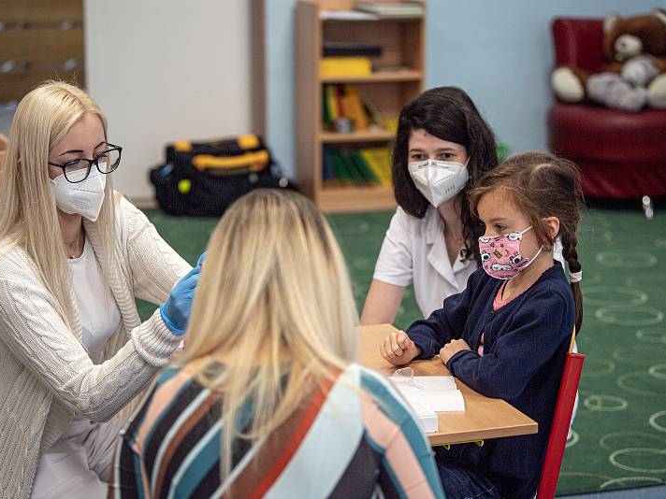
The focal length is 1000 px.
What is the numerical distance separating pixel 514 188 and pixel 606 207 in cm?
423

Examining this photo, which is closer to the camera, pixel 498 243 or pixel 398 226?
pixel 498 243

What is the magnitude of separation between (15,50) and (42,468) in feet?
13.6

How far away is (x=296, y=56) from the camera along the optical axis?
5942mm

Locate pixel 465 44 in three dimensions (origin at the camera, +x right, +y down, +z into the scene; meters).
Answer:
(0.82, -1.27, 6.21)

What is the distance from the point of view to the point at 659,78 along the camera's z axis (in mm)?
5741

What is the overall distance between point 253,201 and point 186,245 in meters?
3.80

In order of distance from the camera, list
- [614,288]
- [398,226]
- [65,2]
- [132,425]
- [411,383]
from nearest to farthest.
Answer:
[132,425] → [411,383] → [398,226] → [614,288] → [65,2]

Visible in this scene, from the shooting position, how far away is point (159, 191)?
18.7ft

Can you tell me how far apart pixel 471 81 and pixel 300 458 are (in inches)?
210

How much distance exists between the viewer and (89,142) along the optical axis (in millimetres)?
1999

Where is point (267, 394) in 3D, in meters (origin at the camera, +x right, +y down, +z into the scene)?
(-0.08, 0.17, 1.17)

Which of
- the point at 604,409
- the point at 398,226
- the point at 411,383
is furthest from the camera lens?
the point at 604,409

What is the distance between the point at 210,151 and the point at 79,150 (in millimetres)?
3822

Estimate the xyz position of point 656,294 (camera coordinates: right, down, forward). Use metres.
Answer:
(1.43, 0.20, 4.44)

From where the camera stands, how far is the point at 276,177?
5.91 meters

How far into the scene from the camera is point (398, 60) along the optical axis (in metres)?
6.18

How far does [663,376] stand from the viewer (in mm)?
3561

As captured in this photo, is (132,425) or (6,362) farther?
(6,362)

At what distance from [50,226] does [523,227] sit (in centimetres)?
92

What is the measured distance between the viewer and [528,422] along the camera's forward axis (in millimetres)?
1765

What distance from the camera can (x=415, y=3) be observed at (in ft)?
19.1
